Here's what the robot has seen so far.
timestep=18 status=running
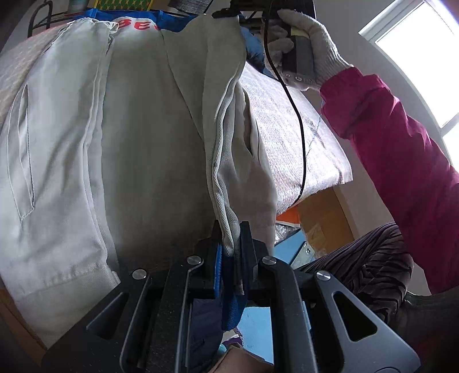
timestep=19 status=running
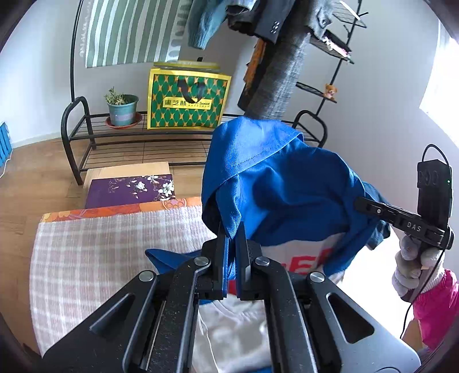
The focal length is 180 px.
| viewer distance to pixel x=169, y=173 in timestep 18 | 6.4 inches. |
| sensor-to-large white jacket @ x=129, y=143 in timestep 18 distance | 5.9 inches. |
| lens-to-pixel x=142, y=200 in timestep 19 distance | 20.9 inches. |
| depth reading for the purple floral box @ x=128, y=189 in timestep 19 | 21.4 inches. |
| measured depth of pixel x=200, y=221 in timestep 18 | 6.1 inches. |
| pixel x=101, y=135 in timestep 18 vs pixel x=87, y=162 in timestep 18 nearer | Pixel x=87, y=162 in timestep 18. |
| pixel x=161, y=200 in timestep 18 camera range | 5.7 inches. |
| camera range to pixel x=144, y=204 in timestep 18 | 5.3 inches. |
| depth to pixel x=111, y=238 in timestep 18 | 4.1 inches. |
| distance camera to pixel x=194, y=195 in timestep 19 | 33.8 inches. |
